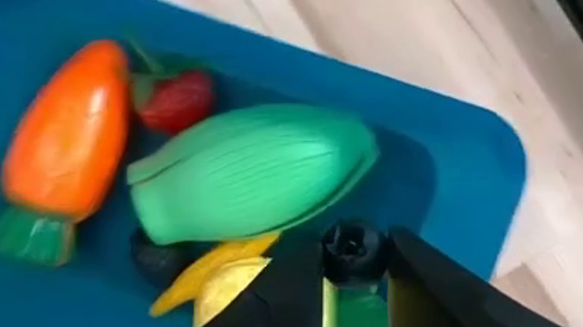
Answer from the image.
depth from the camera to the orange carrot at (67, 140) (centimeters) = 18
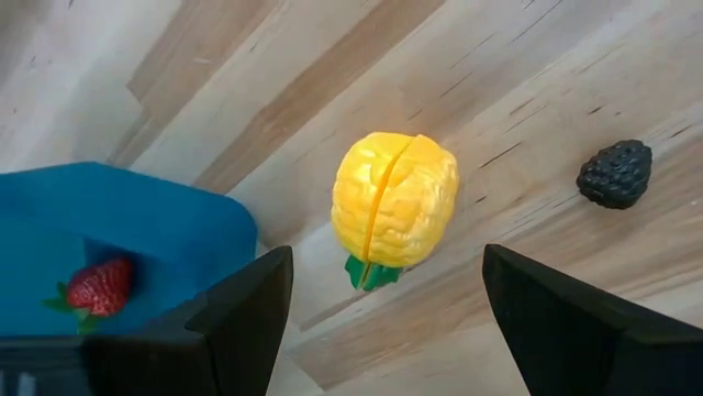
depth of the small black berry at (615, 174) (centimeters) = 13
